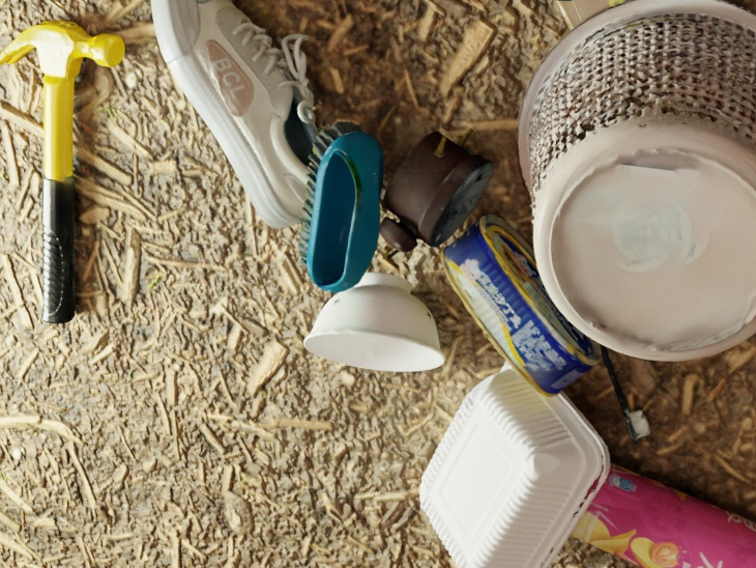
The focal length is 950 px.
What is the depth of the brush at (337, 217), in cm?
74.4
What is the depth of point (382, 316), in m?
0.773
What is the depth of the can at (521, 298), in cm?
75.5
